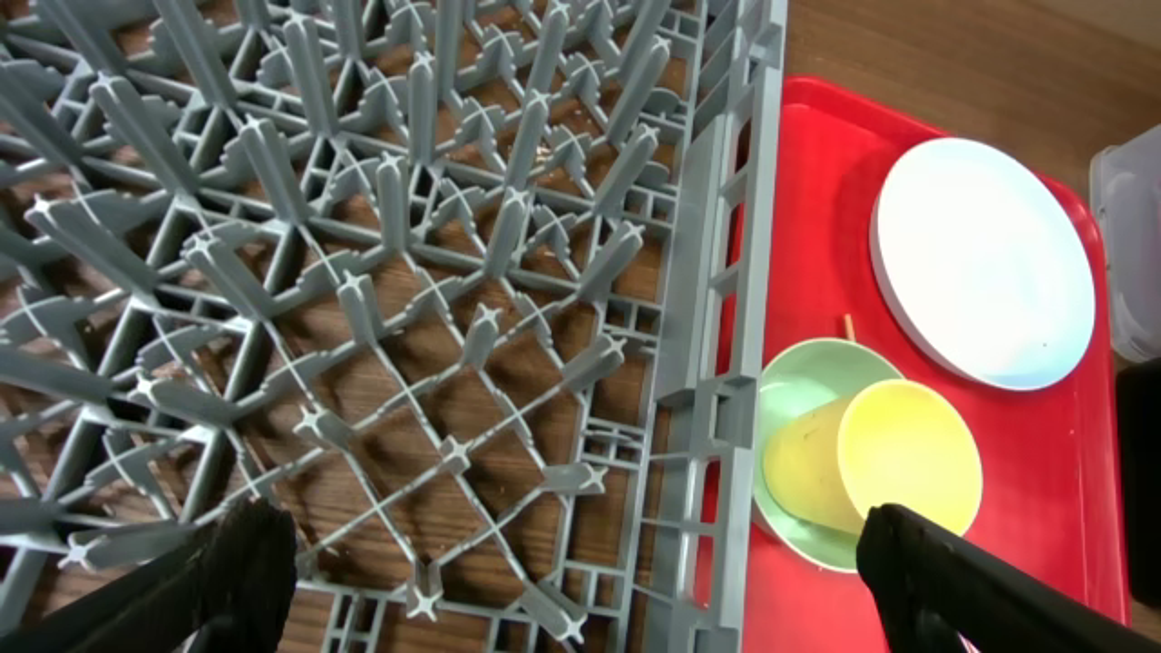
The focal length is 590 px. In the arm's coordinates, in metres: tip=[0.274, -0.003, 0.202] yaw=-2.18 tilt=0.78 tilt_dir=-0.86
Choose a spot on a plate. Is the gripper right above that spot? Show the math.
Plate: pixel (976, 251)
Going straight down, the gripper lands at: (475, 513)
Offset right in the image ≈ 0.348 m
Offset up in the image ≈ 0.183 m
Image right, in the arm's axes = (cos(yaw), sin(yaw)) = (cos(-2.18), sin(-2.18)) = (-0.572, -0.820)
Image up, in the arm's axes = (-sin(yaw), cos(yaw)) = (0.820, -0.572)
Move = offset right × image right + offset up × image up = 0.348 × (-0.572, -0.820) + 0.183 × (0.820, -0.572) = (-0.049, -0.390) m
Goal = tip + move = (0.274, -0.003) + (-0.049, -0.390) = (0.225, -0.393) m
Distance to move = √((-0.049)² + (-0.390)²) = 0.393 m
Lined up (within 0.02 m)? 0.393 ≥ 0.02, so no
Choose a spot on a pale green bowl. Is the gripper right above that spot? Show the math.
Pale green bowl: pixel (820, 372)
Going straight down, the gripper lands at: (475, 513)
Offset right in the image ≈ 0.192 m
Offset up in the image ≈ 0.080 m
Image right, in the arm's axes = (cos(yaw), sin(yaw)) = (cos(-2.18), sin(-2.18)) = (-0.572, -0.820)
Image up, in the arm's axes = (-sin(yaw), cos(yaw)) = (0.820, -0.572)
Move = offset right × image right + offset up × image up = 0.192 × (-0.572, -0.820) + 0.080 × (0.820, -0.572) = (-0.044, -0.203) m
Goal = tip + move = (0.274, -0.003) + (-0.044, -0.203) = (0.230, -0.206) m
Distance to move = √((-0.044)² + (-0.203)²) = 0.208 m
Lined up (within 0.02 m)? 0.208 ≥ 0.02, so no
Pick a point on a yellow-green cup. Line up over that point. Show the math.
Yellow-green cup: pixel (877, 450)
Going straight down, the gripper lands at: (475, 513)
Offset right in the image ≈ 0.172 m
Offset up in the image ≈ 0.030 m
Image right, in the arm's axes = (cos(yaw), sin(yaw)) = (cos(-2.18), sin(-2.18)) = (-0.572, -0.820)
Image up, in the arm's axes = (-sin(yaw), cos(yaw)) = (0.820, -0.572)
Move = offset right × image right + offset up × image up = 0.172 × (-0.572, -0.820) + 0.030 × (0.820, -0.572) = (-0.074, -0.158) m
Goal = tip + move = (0.274, -0.003) + (-0.074, -0.158) = (0.200, -0.161) m
Distance to move = √((-0.074)² + (-0.158)²) = 0.174 m
Lined up before the move (within 0.02 m)? 0.174 ≥ 0.02, so no
